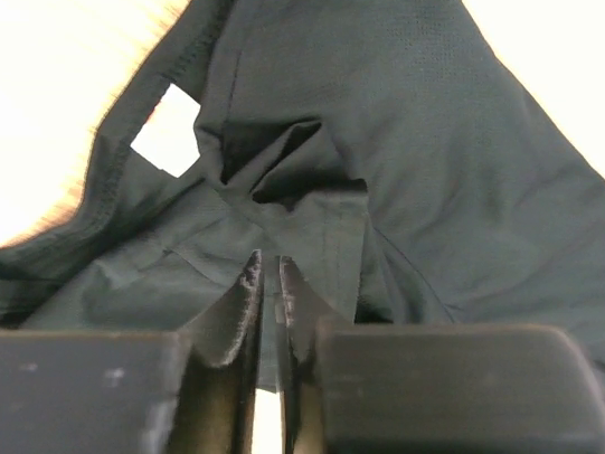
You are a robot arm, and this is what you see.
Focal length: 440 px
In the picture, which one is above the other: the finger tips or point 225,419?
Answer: In the picture, the finger tips are above point 225,419.
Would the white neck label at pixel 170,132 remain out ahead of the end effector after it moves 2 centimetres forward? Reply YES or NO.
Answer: YES
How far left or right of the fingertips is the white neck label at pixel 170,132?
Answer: To line the gripper up with the white neck label at pixel 170,132, it needs to move 3.8 centimetres to the left.
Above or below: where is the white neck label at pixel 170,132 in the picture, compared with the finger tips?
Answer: The white neck label at pixel 170,132 appears above the finger tips in the picture.
